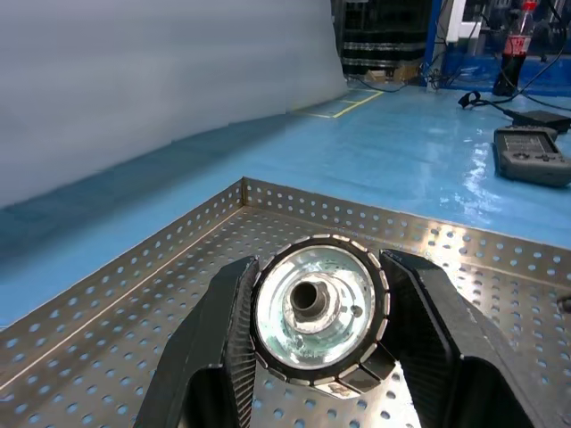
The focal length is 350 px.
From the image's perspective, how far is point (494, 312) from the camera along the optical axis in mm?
298

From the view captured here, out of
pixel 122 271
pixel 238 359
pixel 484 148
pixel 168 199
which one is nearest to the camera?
pixel 238 359

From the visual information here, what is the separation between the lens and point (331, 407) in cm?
22.3

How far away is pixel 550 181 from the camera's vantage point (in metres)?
0.500

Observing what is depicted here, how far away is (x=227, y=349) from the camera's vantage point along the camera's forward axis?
0.210 feet

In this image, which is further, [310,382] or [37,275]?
[37,275]

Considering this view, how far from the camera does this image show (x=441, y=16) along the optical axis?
1111mm

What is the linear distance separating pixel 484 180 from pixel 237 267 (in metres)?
0.532

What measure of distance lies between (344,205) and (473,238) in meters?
0.133

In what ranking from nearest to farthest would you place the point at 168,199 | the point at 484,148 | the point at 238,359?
1. the point at 238,359
2. the point at 168,199
3. the point at 484,148

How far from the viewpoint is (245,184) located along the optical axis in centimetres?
44.5

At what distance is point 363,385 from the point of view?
78 mm

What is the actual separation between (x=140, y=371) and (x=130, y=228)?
208 millimetres

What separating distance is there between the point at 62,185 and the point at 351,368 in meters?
0.611

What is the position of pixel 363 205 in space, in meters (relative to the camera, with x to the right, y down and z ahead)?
(0.085, -0.012, 0.383)

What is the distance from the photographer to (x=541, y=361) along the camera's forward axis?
25.6 cm

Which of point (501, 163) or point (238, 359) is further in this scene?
point (501, 163)

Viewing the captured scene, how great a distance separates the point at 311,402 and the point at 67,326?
203mm

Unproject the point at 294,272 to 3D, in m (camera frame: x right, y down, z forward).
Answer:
(0.002, 0.014, 0.089)

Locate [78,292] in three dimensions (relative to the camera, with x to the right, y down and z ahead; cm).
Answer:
(-16.9, 6.2, 28.6)

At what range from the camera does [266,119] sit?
0.772 m

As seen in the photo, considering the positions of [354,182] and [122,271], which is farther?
[354,182]

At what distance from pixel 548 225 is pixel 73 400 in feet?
1.666
